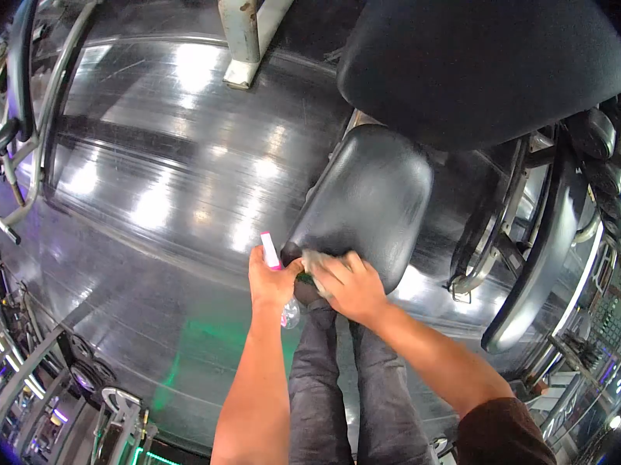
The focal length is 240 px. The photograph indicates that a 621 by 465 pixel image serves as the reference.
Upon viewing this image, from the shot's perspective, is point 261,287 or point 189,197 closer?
point 261,287

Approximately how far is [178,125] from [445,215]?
115.9 cm

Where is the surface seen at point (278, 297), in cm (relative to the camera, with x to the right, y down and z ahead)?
(-4.9, 10.0, 35.6)

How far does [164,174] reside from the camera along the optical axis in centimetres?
79.8

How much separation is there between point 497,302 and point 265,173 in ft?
4.903

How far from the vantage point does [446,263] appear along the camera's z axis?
0.980 meters

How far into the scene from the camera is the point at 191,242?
2.854 feet

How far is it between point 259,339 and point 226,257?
63.3 centimetres

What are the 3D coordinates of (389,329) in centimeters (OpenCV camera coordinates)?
(12.2, 14.9, 33.5)

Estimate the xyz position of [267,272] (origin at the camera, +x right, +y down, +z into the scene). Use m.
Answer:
(-0.070, 0.065, 0.379)

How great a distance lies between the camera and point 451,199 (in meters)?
0.934

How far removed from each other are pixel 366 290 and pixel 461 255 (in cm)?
89.4

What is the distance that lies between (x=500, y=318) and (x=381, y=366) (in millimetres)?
510

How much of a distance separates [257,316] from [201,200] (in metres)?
0.647

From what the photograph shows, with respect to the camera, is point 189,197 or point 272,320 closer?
point 272,320

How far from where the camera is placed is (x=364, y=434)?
1.395 ft

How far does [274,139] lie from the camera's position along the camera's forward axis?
779 mm

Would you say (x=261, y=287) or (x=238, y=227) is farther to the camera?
(x=238, y=227)

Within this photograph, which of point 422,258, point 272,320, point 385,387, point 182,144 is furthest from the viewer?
point 422,258

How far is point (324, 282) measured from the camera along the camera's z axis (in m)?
0.379

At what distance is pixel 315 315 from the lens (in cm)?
83.5

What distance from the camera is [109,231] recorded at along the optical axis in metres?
0.839

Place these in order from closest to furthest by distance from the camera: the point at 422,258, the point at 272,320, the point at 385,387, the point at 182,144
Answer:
the point at 272,320 < the point at 385,387 < the point at 182,144 < the point at 422,258
